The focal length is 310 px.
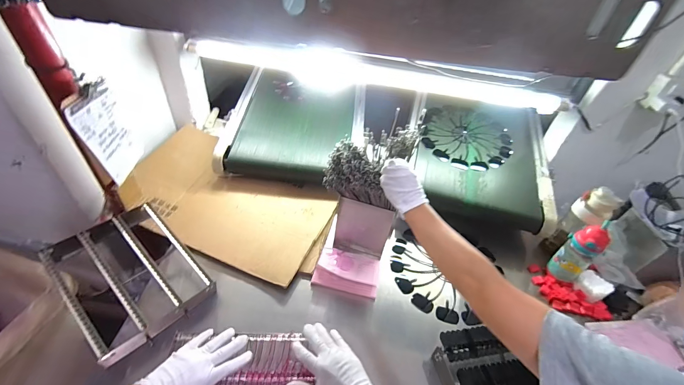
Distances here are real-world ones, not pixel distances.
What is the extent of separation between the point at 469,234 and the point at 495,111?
0.521 metres

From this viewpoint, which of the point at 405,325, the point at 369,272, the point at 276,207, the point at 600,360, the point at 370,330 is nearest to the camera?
the point at 600,360

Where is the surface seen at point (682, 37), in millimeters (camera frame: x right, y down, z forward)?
(854, -389, 769)

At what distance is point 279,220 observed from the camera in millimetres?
939

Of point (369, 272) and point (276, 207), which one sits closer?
point (369, 272)

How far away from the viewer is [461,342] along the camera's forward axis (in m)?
0.649

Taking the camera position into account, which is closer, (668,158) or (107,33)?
(107,33)

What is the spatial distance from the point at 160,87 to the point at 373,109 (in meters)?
0.764

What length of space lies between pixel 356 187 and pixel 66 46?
703mm

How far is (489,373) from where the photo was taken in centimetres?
61.0

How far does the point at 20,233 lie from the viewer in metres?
0.775

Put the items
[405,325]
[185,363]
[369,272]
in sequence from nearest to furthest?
1. [185,363]
2. [405,325]
3. [369,272]

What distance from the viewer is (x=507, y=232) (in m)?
1.151

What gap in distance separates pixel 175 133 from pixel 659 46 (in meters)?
1.509

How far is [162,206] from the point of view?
0.925 meters

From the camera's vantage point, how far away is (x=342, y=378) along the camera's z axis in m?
0.517

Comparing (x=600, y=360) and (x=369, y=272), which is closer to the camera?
(x=600, y=360)

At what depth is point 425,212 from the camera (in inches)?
23.24

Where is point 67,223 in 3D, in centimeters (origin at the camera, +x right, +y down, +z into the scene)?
(-73.9, 8.5, 82.6)

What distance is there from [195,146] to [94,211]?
0.411 m

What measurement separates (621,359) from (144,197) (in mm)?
1073

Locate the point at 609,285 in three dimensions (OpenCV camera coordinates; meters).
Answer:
(0.734, 0.254, 0.840)

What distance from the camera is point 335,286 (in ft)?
2.664
